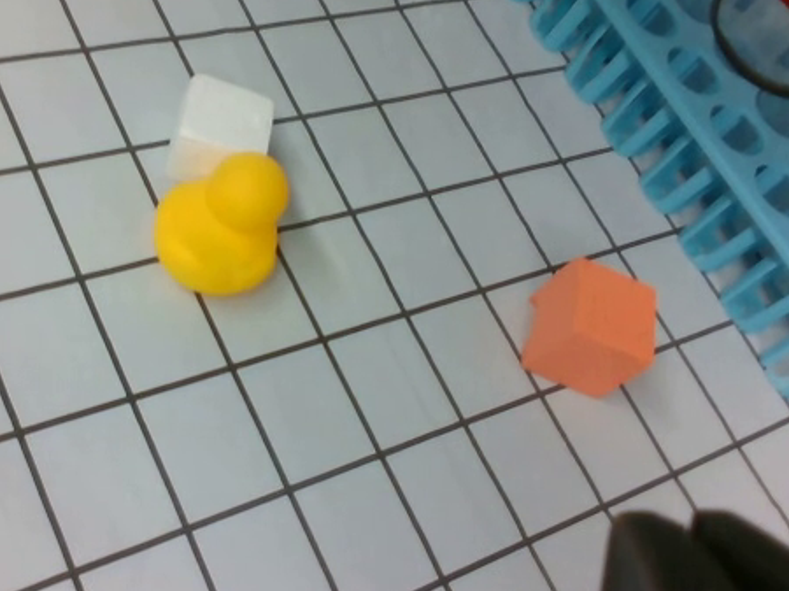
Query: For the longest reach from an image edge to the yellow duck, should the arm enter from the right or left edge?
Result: right
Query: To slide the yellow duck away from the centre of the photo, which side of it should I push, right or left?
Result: right
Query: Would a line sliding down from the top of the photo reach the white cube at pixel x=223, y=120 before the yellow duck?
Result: yes
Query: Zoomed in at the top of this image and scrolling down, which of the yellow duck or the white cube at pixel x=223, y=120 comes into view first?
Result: the white cube
